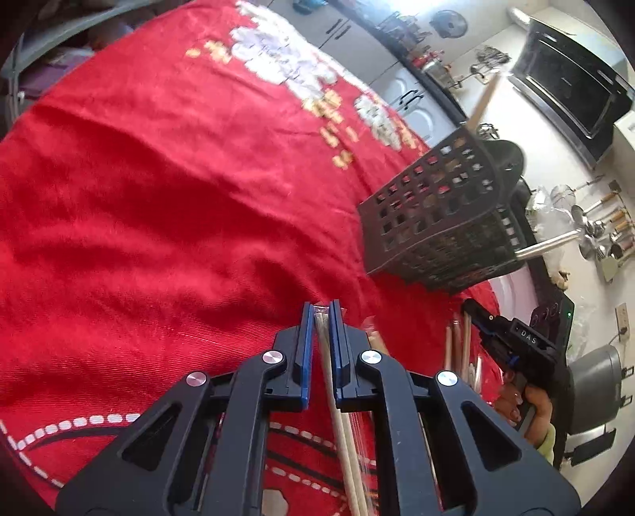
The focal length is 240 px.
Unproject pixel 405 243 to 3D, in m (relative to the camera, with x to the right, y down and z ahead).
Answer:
(0.063, -0.007, 0.167)

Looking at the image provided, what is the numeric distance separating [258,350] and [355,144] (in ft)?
0.787

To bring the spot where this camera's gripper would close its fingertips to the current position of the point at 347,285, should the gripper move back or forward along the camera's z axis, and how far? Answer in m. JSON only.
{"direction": "forward", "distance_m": 0.025}

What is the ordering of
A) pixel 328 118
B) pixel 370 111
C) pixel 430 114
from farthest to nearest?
pixel 430 114 → pixel 370 111 → pixel 328 118

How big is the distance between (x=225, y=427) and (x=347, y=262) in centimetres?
13.1

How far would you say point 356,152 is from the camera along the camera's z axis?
0.253 metres

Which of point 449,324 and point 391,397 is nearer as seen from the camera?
point 391,397

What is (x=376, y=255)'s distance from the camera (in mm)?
186

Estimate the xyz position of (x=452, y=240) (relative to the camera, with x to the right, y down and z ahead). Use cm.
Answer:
(9.7, -0.9, 15.7)

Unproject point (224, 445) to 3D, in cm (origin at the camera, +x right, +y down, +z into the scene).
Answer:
(-2.1, 4.4, 4.0)

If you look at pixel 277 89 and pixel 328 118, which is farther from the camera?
pixel 328 118

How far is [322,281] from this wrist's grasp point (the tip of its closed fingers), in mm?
23

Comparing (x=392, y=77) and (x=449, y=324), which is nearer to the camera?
(x=449, y=324)

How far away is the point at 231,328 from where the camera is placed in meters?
0.102

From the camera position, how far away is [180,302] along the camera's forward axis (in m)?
0.091

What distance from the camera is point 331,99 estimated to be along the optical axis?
27.2cm

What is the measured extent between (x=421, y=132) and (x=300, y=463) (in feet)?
3.647

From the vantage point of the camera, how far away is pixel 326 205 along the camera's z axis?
17.4 cm

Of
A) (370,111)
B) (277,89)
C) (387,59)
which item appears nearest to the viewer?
(277,89)

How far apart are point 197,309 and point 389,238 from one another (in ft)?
0.462

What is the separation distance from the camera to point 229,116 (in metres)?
0.147

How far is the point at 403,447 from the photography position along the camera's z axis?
0.040 metres

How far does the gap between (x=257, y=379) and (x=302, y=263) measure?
79 millimetres

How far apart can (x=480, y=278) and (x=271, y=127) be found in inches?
10.66

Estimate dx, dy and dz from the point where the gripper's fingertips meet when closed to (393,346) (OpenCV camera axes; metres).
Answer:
(0.057, 0.035, 0.037)

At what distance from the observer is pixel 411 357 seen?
0.176 metres

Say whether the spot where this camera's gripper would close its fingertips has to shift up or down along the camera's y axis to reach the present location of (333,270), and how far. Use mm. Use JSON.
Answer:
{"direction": "up", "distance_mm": 24}
